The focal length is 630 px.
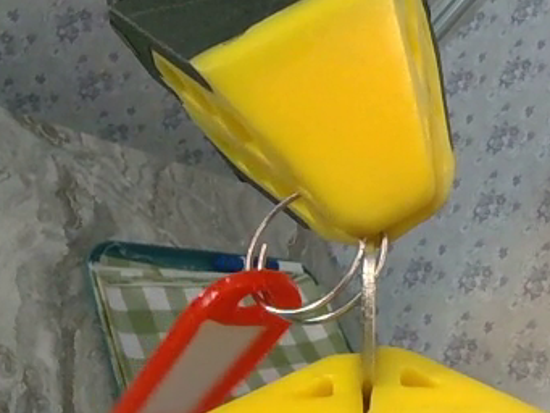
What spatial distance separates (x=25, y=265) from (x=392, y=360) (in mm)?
554

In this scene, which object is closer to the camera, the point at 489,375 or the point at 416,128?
the point at 416,128

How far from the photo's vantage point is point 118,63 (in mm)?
781

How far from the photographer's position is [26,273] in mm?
582

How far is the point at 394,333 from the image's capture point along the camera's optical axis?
2.682 feet

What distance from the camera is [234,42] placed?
9.8cm

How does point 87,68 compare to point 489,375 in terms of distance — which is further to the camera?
point 87,68

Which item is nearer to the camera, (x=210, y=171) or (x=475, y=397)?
(x=475, y=397)

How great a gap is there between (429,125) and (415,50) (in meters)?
0.015

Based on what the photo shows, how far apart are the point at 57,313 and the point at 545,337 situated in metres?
0.483

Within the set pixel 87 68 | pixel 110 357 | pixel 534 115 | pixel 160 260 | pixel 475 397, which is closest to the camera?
pixel 475 397

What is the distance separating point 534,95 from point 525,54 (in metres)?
0.064

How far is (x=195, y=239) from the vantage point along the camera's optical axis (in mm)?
753

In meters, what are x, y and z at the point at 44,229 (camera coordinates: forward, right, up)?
(0.628, -0.215, -0.020)

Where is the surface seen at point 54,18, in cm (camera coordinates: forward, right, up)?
(71.6, -24.4, 21.0)

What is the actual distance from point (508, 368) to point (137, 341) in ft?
1.287

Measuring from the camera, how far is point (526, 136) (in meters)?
0.728

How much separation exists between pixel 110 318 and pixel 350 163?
52.5 cm

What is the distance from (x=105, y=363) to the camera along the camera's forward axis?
22.27 inches

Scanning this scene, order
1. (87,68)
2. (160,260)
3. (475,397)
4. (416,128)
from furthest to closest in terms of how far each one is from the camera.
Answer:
(87,68)
(160,260)
(416,128)
(475,397)

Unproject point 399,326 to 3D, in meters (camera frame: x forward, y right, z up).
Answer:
(0.814, 0.161, -0.154)

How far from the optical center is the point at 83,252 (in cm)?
63.7

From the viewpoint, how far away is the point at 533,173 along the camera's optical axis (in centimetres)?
71.0
